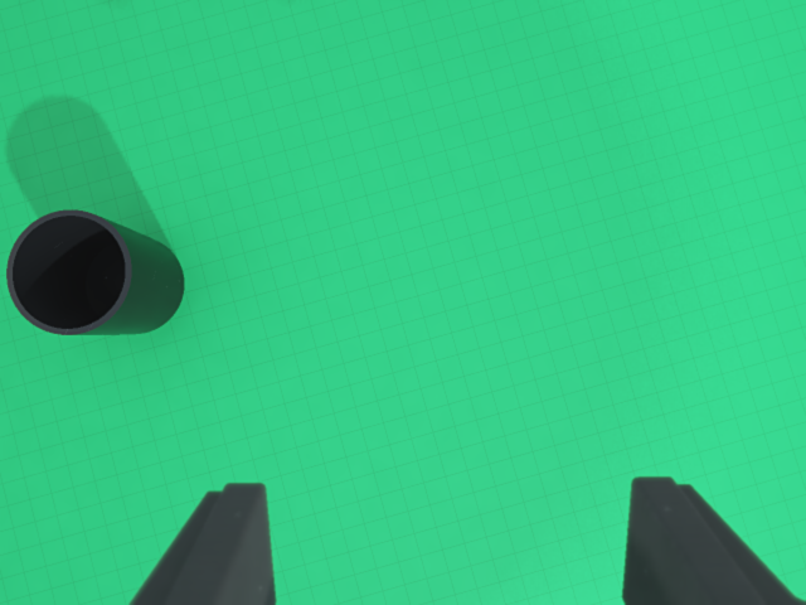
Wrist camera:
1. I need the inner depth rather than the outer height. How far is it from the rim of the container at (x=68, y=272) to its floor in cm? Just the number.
4.4
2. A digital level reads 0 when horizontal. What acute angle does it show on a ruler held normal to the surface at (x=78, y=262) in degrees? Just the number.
1
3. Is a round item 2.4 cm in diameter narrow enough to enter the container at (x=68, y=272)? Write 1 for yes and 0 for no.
1
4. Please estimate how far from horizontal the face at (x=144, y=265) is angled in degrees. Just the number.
90
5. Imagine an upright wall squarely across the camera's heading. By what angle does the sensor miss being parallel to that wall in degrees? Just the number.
87
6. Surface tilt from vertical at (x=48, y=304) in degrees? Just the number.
0
